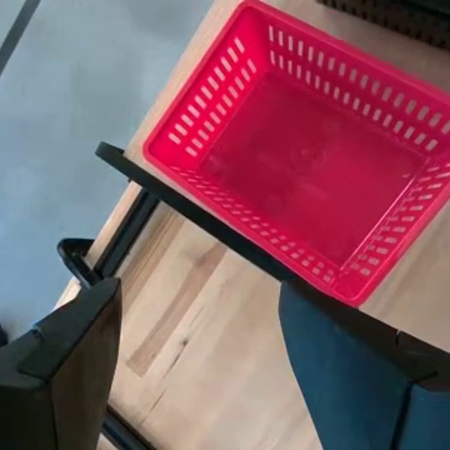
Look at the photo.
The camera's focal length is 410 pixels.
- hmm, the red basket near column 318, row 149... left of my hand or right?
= right
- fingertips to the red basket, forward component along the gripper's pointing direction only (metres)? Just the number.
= 0.175
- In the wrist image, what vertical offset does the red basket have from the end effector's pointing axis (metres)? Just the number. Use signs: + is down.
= -0.013
